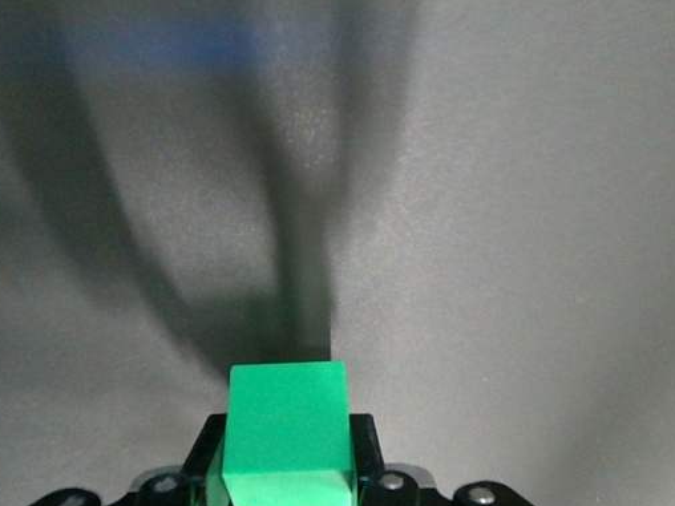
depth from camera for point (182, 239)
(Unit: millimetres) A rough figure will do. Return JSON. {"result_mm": 134}
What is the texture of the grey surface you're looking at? It has a fine, speckled, slightly grainy texture.
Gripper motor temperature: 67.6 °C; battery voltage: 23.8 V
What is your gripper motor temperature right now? My gripper motor temperature is 67.6 °C.
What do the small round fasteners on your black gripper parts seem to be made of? Shiny metal
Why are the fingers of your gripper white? They aren't white; the visible parts of the gripper are black.
